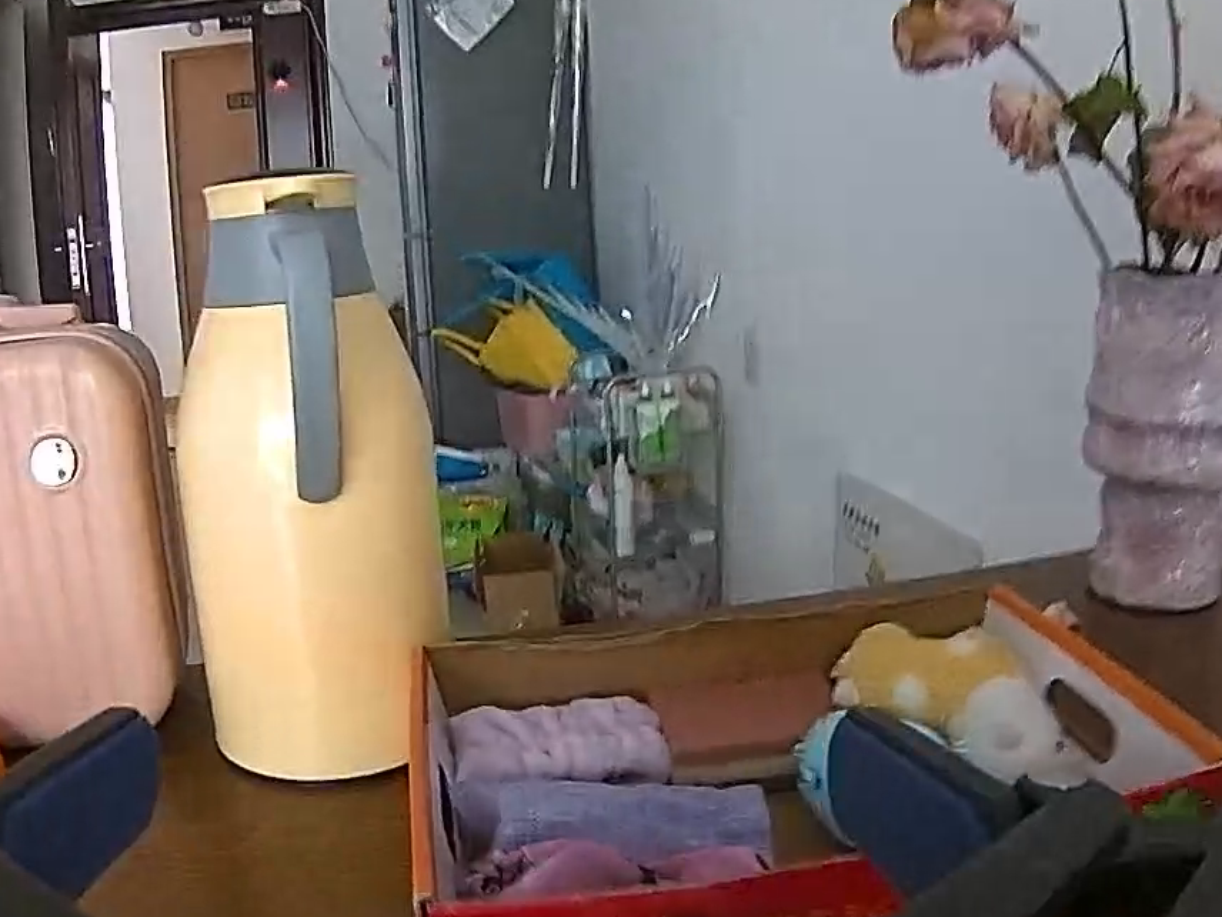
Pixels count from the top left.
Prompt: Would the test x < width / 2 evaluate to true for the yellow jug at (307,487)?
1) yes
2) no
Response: 1

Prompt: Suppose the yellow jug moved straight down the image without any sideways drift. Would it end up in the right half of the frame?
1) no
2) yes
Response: 1

